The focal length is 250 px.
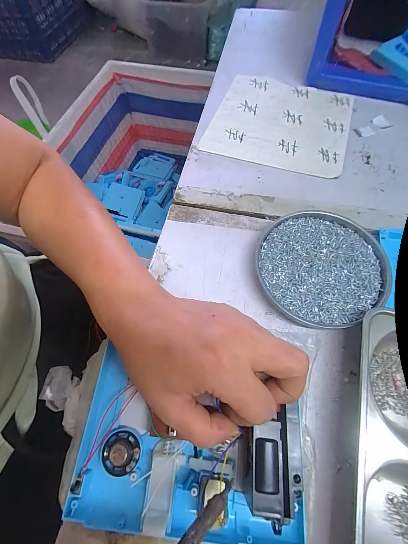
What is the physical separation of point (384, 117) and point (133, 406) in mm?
529

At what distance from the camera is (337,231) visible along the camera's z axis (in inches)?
11.38

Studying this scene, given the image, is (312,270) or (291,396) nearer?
(291,396)

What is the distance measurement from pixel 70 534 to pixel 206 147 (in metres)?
0.450

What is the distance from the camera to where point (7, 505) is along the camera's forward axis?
0.257 metres

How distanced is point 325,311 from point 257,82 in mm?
436

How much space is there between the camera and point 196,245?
0.308 m

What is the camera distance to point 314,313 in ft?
0.828

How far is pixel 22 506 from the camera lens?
263 mm

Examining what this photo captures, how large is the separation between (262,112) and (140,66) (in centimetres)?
82.7

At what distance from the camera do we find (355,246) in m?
0.278

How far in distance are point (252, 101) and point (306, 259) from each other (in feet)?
1.017

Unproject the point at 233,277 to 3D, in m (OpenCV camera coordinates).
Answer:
(0.035, 0.006, 0.290)

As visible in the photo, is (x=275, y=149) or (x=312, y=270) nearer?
(x=312, y=270)

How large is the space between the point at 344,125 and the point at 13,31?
2.407 metres

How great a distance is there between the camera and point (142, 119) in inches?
45.54

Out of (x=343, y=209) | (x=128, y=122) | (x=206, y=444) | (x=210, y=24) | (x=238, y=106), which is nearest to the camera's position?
(x=206, y=444)

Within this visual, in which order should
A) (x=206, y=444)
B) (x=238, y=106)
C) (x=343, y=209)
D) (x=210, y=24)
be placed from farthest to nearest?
(x=210, y=24) > (x=238, y=106) > (x=343, y=209) > (x=206, y=444)

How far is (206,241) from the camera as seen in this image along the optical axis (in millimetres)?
311

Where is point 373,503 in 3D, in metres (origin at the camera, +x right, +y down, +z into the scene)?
(0.134, 0.183, 0.196)

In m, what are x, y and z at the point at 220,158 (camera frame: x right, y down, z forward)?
(0.024, -0.169, 0.368)

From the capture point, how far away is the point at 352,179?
1.107 feet
